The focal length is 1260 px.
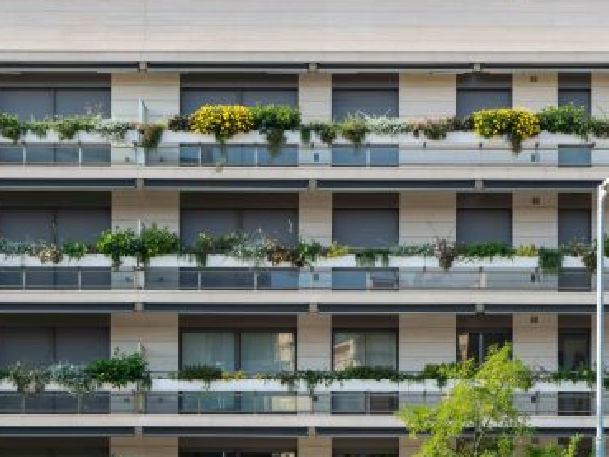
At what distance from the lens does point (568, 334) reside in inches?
1442

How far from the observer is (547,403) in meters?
34.7

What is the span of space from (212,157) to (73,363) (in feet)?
23.3

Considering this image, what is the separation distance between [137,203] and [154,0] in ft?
20.2

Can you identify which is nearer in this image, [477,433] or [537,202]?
[477,433]

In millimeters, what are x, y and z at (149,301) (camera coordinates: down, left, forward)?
(2023, 4323, 35056)

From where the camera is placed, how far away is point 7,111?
37.1m

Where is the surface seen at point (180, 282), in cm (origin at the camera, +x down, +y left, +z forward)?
(153, 347, 3528)

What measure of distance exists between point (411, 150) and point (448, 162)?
3.54 feet

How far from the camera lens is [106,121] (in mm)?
35834

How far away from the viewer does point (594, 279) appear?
115 feet

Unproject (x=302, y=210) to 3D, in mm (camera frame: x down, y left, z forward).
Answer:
(-531, 49, 36782)

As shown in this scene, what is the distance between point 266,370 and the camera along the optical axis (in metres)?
36.4

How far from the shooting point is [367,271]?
1390 inches

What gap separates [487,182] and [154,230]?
9.51m

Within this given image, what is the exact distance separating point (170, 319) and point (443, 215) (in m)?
8.45

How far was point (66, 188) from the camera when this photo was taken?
3556cm

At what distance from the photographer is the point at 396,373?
34987 mm

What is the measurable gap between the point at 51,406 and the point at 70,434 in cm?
91
